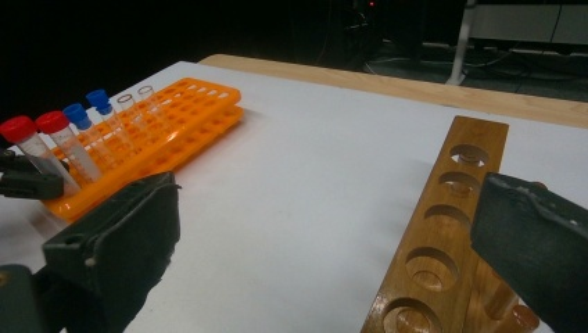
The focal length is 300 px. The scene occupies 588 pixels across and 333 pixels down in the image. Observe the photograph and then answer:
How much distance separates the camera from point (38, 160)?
252 mm

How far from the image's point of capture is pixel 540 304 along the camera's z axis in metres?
0.068

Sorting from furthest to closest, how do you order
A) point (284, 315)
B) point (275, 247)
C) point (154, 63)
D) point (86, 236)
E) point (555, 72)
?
1. point (555, 72)
2. point (154, 63)
3. point (275, 247)
4. point (284, 315)
5. point (86, 236)

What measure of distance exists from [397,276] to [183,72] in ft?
1.947

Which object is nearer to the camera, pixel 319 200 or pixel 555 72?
pixel 319 200

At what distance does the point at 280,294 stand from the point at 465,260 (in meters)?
0.137

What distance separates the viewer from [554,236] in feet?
0.208

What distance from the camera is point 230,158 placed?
1.202 ft

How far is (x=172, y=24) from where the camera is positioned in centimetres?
123.1

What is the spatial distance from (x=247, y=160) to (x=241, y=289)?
16.2 cm

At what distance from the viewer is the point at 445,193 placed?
0.170 meters

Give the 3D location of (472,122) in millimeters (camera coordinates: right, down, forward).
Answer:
(127, -31, 214)

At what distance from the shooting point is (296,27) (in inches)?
61.33

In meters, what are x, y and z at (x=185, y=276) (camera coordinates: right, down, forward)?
(-0.091, 0.092, 0.251)

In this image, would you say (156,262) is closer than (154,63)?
Yes

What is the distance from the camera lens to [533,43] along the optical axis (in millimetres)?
1669

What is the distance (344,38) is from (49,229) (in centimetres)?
165.1

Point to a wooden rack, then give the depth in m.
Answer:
(444,229), 0.152 m
